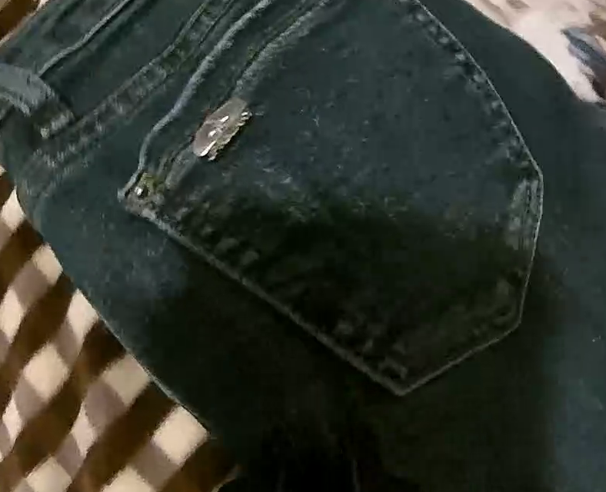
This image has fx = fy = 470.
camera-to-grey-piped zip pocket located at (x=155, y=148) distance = can't see any grey-piped zip pocket
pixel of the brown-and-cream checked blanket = (x=1, y=287)
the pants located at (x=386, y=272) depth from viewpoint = 132 millimeters
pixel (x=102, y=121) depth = 135 millimeters
